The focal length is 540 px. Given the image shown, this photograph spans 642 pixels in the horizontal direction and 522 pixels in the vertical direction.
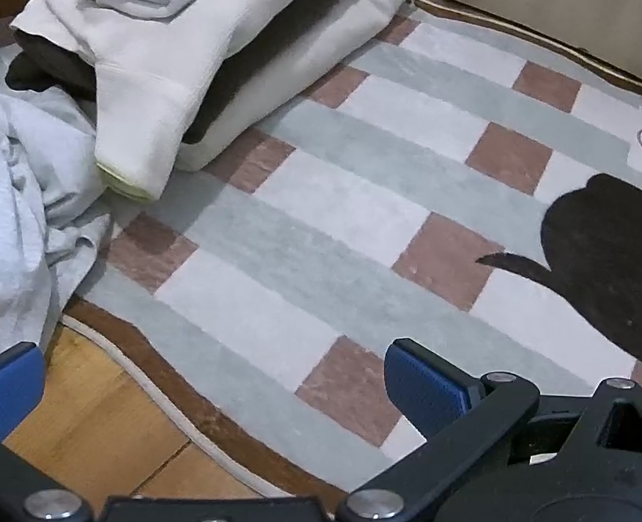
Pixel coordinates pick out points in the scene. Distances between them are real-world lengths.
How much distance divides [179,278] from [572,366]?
299 mm

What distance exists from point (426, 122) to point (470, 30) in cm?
18.3

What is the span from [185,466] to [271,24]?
36.6 cm

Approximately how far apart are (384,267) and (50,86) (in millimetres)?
361

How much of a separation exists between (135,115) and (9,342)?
0.189 m

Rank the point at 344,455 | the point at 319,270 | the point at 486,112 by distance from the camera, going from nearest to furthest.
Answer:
the point at 344,455, the point at 319,270, the point at 486,112

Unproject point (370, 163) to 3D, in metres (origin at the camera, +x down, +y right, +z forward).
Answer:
(-0.083, 0.044, 0.473)

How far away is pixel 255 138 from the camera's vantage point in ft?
1.626

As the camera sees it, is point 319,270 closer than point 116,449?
No

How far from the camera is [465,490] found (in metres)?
0.063

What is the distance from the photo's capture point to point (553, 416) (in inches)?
3.51

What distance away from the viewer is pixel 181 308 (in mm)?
395

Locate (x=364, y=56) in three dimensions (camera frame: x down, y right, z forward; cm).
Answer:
(-21.8, 5.3, 56.3)

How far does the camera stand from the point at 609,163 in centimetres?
46.5

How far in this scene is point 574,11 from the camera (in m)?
0.534

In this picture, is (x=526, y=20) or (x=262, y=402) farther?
(x=526, y=20)

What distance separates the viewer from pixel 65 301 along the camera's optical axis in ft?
1.258

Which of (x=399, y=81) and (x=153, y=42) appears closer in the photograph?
(x=153, y=42)

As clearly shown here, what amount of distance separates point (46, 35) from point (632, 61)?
24.59 inches

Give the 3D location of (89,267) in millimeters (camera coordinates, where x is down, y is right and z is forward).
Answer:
(7, -176, 392)

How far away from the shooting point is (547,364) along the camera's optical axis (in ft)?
1.176

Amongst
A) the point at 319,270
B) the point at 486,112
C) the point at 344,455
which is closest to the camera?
the point at 344,455

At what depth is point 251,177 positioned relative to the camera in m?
0.467
